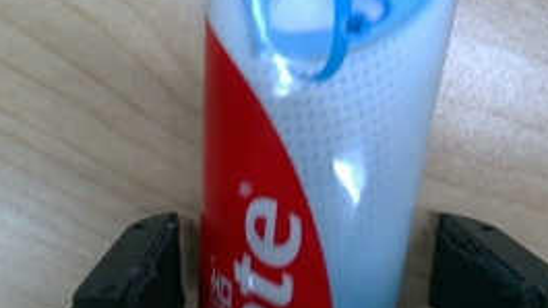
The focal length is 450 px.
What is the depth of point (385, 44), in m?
0.062
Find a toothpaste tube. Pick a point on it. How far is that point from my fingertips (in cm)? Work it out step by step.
Where the fingertips would meet: at (303, 244), depth ≈ 11.2 cm
Toothpaste tube: at (327, 38), depth ≈ 6.1 cm
Ahead = object depth - fingertip depth = 6.1 - 11.2 = -5.1 cm
Right of the fingertips ≈ -0.1 cm
Down from the fingertips ≈ -3.1 cm
Distance = √(ahead² + right² + down²) = √((-5.1)² + (-0.1)² + (-3.1)²) = 6.0 cm
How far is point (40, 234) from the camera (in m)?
0.109
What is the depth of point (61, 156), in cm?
10.4
